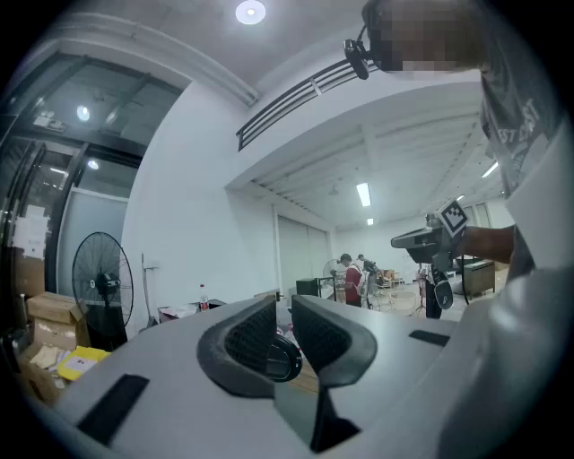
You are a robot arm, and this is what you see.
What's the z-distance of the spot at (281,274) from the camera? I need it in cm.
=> 245 centimeters
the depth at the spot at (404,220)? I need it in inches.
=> 154 inches
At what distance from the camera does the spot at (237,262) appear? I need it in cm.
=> 184 centimeters
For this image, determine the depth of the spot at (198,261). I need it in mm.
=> 1420 millimeters
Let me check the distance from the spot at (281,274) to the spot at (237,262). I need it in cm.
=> 93 centimeters
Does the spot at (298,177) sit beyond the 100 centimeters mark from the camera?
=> yes
